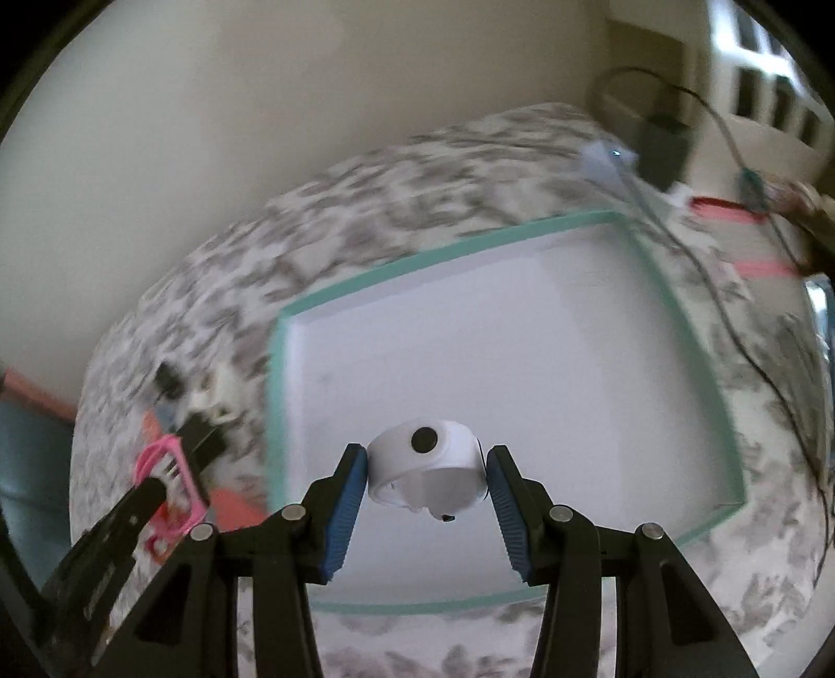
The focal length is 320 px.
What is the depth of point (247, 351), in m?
0.291
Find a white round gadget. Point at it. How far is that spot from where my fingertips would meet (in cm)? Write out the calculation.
Where the fingertips would meet: at (426, 456), depth ≈ 12.9 cm
White round gadget: at (421, 462), depth ≈ 10.1 cm
Ahead = object depth - fingertip depth = 10.1 - 12.9 = -2.8 cm
Right of the fingertips ≈ -0.2 cm
Down from the fingertips ≈ -0.6 cm
Straight-line distance = sqrt(ahead^2 + right^2 + down^2) = sqrt((-2.8)^2 + (-0.2)^2 + (-0.6)^2) = 2.9 cm
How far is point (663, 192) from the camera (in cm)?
19.5
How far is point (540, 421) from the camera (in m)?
0.187
